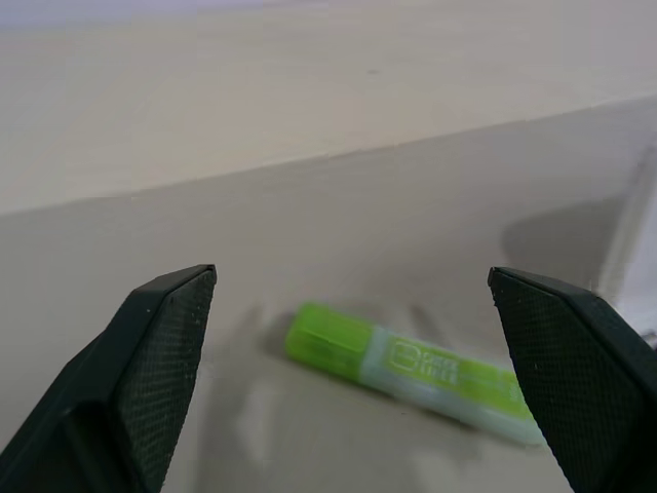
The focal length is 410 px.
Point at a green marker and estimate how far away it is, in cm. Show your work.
Position in the image: (477, 392)
Endpoints: (410, 402), (431, 345)
Size in pixels = sqrt((431 - 410)^2 + (402 - 345)^2) = 61 px
Physical size: about 2.1 cm
Depth = focal length * physical size / size in pixels = 410 * 2.1 / 61 = 14.1 cm
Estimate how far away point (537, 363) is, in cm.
8.1
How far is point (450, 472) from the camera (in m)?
0.12
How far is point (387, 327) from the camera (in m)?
0.16
